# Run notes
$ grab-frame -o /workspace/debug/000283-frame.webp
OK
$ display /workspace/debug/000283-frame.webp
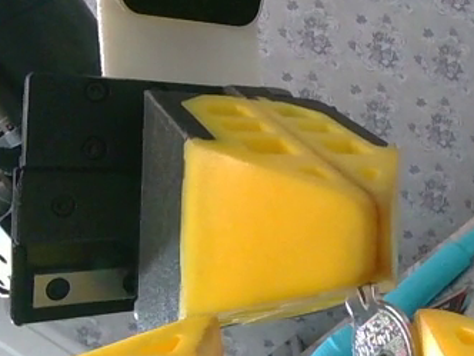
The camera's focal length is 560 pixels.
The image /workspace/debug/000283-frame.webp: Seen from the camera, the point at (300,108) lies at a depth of 14.6 cm.
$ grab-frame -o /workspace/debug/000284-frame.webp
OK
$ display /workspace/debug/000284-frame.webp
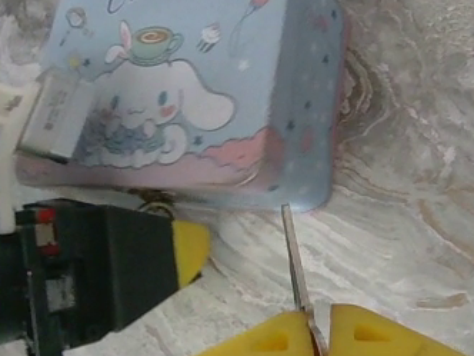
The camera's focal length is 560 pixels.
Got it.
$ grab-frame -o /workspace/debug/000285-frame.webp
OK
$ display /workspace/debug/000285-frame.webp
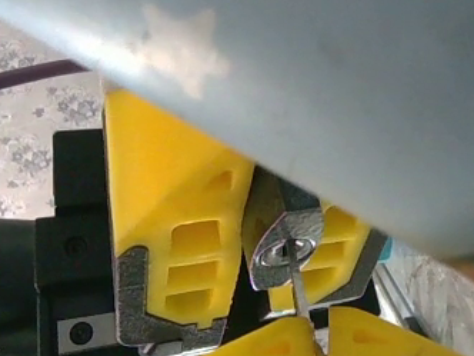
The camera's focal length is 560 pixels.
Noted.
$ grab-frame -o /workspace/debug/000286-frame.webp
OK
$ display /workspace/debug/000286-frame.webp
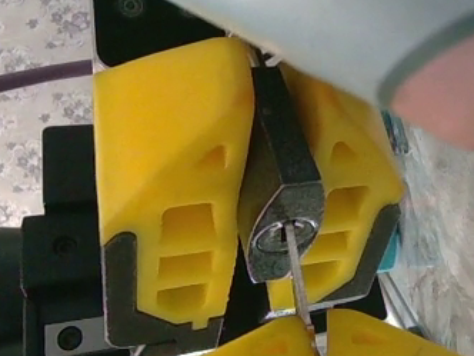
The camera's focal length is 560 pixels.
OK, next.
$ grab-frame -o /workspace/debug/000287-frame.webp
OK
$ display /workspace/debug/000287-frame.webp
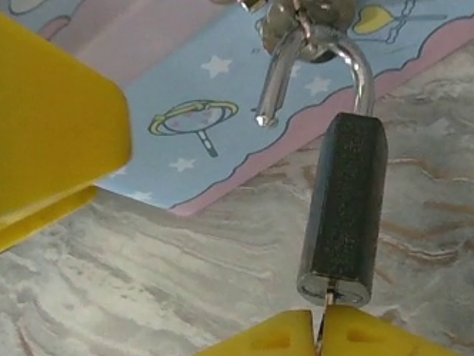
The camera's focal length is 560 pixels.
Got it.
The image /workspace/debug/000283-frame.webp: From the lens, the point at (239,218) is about 10.1 cm away.
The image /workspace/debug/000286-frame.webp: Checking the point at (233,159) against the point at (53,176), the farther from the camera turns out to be the point at (53,176).
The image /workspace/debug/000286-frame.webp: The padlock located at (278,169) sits 9.2 cm from the camera.
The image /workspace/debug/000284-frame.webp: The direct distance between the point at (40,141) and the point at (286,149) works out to 11.0 cm.
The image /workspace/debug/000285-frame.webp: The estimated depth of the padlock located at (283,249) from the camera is 10.9 cm.
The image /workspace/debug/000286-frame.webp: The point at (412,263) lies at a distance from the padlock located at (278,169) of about 46.2 cm.
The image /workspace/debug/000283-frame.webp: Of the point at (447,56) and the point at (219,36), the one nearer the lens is the point at (219,36).
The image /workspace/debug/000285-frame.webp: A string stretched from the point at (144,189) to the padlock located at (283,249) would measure 2.8 cm.
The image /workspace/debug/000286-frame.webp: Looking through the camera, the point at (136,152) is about 9.9 cm away.
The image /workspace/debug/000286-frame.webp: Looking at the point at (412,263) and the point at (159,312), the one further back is the point at (412,263).
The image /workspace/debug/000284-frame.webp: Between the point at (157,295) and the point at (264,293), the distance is 6.1 cm.
